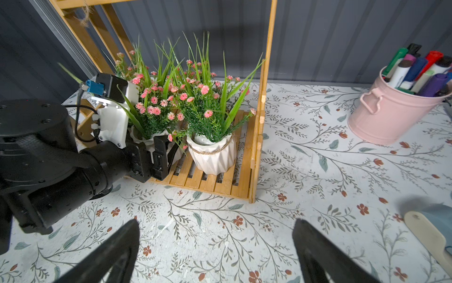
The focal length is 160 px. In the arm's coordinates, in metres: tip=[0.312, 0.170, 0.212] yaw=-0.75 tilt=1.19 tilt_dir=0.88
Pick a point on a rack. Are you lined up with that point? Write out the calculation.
Rack: at (242, 191)
Where the gripper would land if lowered straight down: (237, 266)
Error right in the image: about 0.017 m
Error up in the image: about 0.103 m
Image right, in the arm's axes = (cos(yaw), sin(yaw)) = (cos(-0.75), sin(-0.75)) = (0.732, -0.682)
Image up, in the arm's axes = (-sin(yaw), cos(yaw)) = (0.682, 0.732)
Move = error right * image right + error up * image up = 0.017 * (0.732, -0.682) + 0.103 * (0.682, 0.732) = (0.083, 0.064) m
Goal = tip + move = (0.312, 0.170) + (0.083, 0.064) = (0.395, 0.234) m
Distance to move = sqrt(0.083^2 + 0.064^2) = 0.105 m
Lined up (within 0.02 m)? 0.105 >= 0.02, so no
